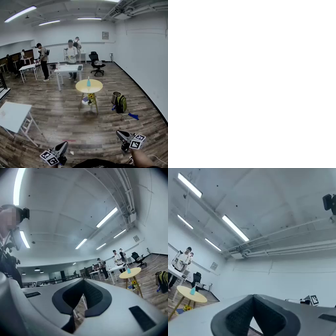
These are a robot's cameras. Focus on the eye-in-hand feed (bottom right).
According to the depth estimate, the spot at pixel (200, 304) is 2.21 m from the camera.
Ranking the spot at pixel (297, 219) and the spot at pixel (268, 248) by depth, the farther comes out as the spot at pixel (268, 248).
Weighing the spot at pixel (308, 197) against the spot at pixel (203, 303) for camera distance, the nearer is the spot at pixel (308, 197).
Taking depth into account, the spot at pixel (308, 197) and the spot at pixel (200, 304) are 5.68 m apart.
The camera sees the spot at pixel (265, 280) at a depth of 2.97 m.
